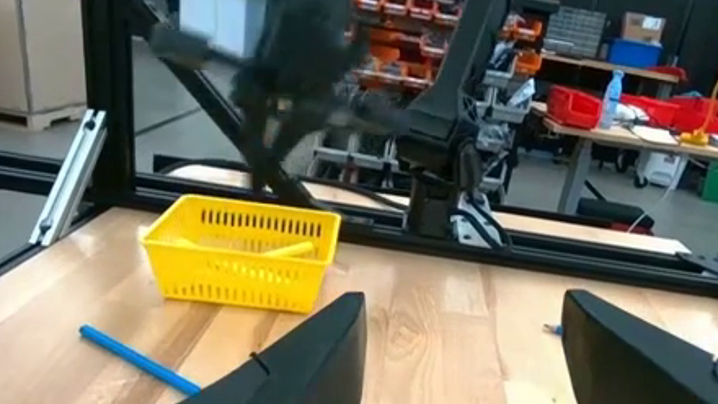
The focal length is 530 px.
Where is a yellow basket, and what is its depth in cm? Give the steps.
Position in the image: (248, 277)
Edges: (142, 242), (328, 264)
Span in the image = sqrt((328 - 142)^2 + (264 - 242)^2) = 187 px
Actual span ≈ 14.7 cm
Depth = focal length * actual span / span in the image = 530 * 14.7 / 187 = 41.7 cm
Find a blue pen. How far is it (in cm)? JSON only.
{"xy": [88, 331], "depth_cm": 37.5}
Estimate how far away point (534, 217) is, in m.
0.77
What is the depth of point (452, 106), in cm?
55.5
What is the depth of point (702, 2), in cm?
432.5
